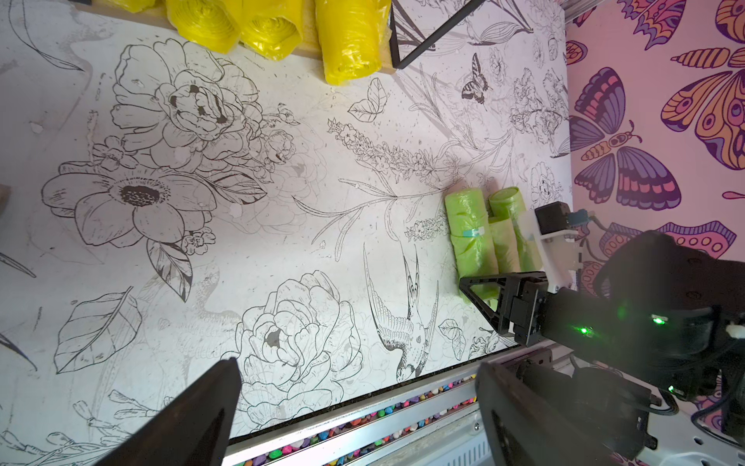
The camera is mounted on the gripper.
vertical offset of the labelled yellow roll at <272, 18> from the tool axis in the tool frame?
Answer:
up 13.6 centimeters
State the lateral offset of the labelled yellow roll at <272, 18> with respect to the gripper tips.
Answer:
left 7.2 centimeters
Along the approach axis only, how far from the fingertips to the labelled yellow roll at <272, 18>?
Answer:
about 20.5 centimeters
